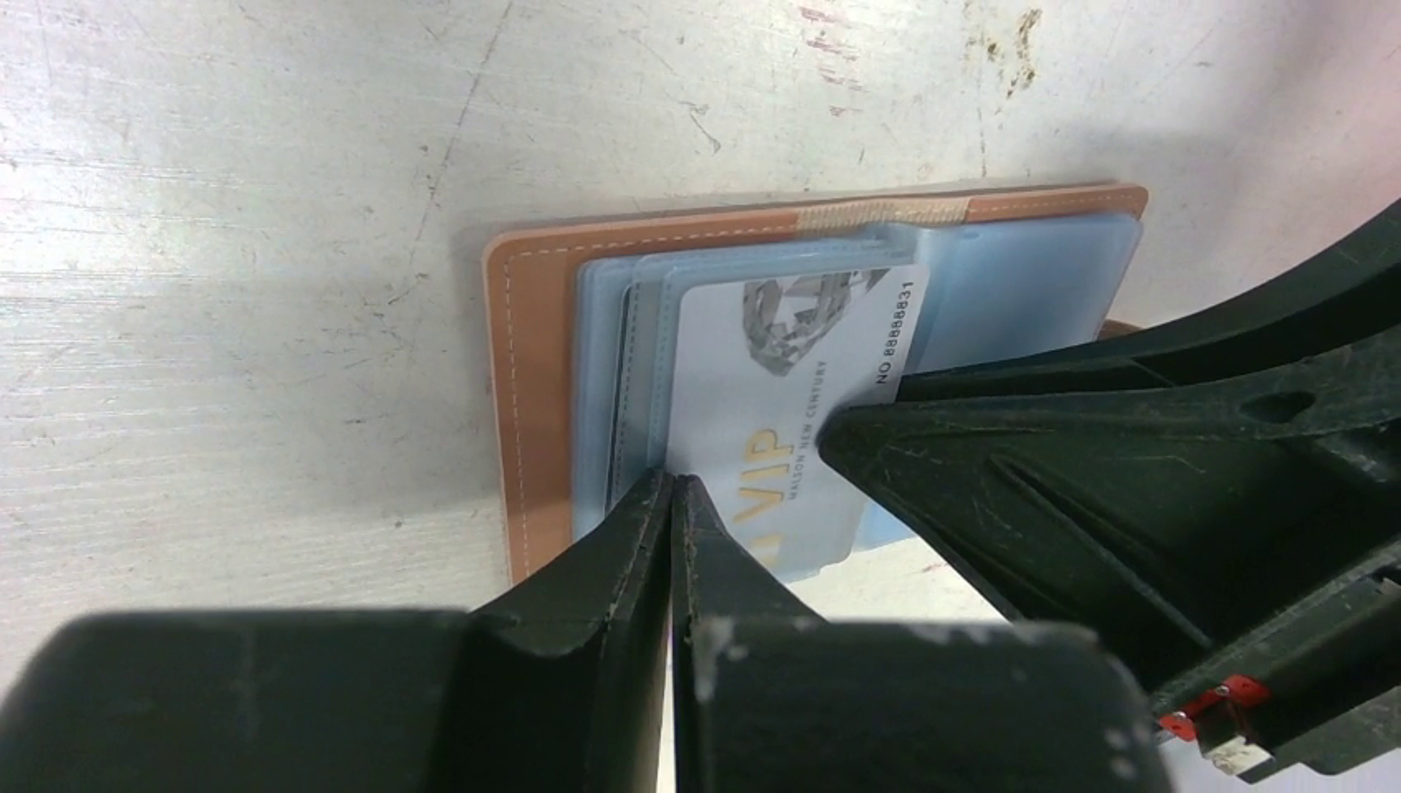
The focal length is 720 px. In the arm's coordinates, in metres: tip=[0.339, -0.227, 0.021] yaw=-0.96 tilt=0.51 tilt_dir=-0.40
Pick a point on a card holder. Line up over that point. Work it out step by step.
Card holder: at (531, 380)
Where the gripper would land: (647, 448)
Offset right in the picture ≈ -0.024 m
Offset up in the picture ≈ 0.027 m
Picture right, in the arm's axes = (cos(yaw), sin(yaw)) = (cos(-0.96), sin(-0.96)) = (0.574, -0.819)
Picture up, in the arm's axes = (-sin(yaw), cos(yaw)) = (0.819, 0.574)
Move = offset right × picture right + offset up × picture up = -0.024 × (0.574, -0.819) + 0.027 × (0.819, 0.574) = (0.008, 0.035) m
Goal = tip + move = (0.339, -0.227) + (0.008, 0.035) = (0.347, -0.192) m
Distance to move = √(0.008² + 0.035²) = 0.036 m
Already lined up (within 0.02 m)? 0.036 ≥ 0.02, so no
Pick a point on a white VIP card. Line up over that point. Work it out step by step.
White VIP card: at (777, 398)
Where the gripper would land: (647, 448)
Offset right in the picture ≈ 0.026 m
Offset up in the picture ≈ 0.014 m
Picture right, in the arm's axes = (cos(yaw), sin(yaw)) = (cos(-0.96), sin(-0.96)) = (0.574, -0.819)
Picture up, in the arm's axes = (-sin(yaw), cos(yaw)) = (0.819, 0.574)
Move = offset right × picture right + offset up × picture up = 0.026 × (0.574, -0.819) + 0.014 × (0.819, 0.574) = (0.026, -0.013) m
Goal = tip + move = (0.339, -0.227) + (0.026, -0.013) = (0.365, -0.240) m
Distance to move = √(0.026² + (-0.013)²) = 0.029 m
Already lined up (within 0.02 m)? 0.029 ≥ 0.02, so no
